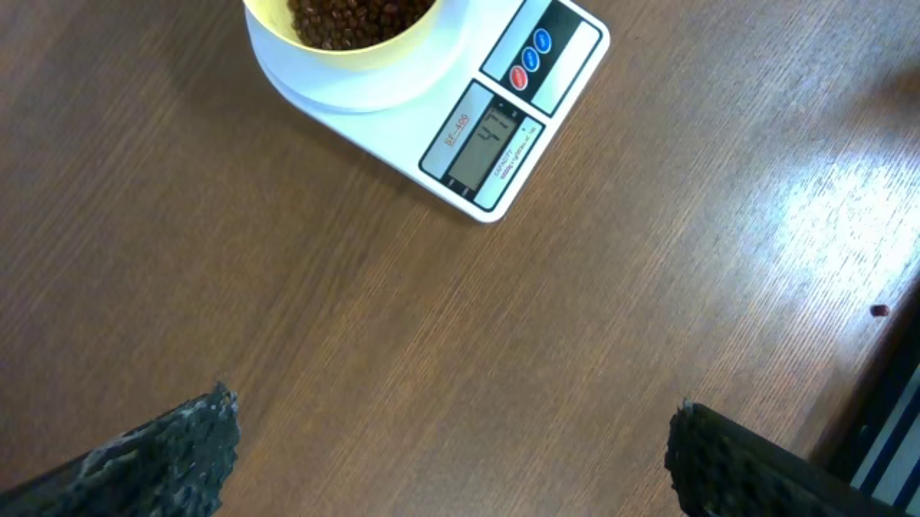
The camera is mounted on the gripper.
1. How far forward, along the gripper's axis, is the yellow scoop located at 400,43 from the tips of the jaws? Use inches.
7.8 inches
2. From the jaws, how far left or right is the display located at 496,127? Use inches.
0.9 inches to the right
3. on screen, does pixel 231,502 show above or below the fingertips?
below
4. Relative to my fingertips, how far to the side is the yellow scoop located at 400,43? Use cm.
3.1 centimetres to the left
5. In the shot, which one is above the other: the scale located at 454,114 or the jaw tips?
the scale located at 454,114
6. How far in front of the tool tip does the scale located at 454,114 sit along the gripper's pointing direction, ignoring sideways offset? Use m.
0.233 metres
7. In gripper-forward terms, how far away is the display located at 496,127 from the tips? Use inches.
9.1 inches
